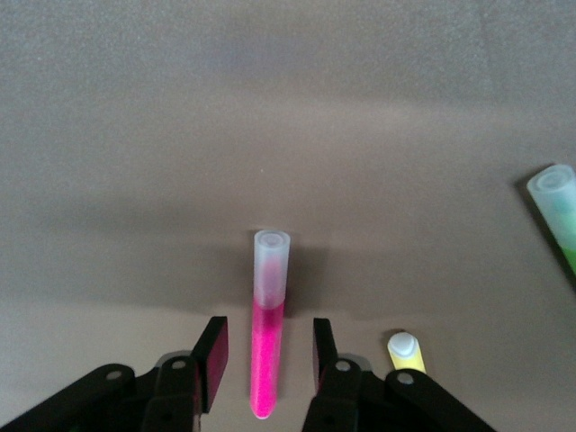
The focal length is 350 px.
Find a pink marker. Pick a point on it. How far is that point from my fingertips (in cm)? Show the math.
Where the fingertips would meet: at (268, 351), depth ≈ 16.4 cm
Pink marker: at (271, 243), depth ≈ 15.4 cm
Ahead = object depth - fingertip depth = 15.4 - 16.4 = -1.0 cm
Right of the fingertips ≈ 0.2 cm
Down from the fingertips ≈ -5.2 cm
Distance = √(ahead² + right² + down²) = √((-1.0)² + 0.2² + (-5.2)²) = 5.3 cm
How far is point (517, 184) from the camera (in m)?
0.14
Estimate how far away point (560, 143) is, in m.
0.13
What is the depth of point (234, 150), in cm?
13.8
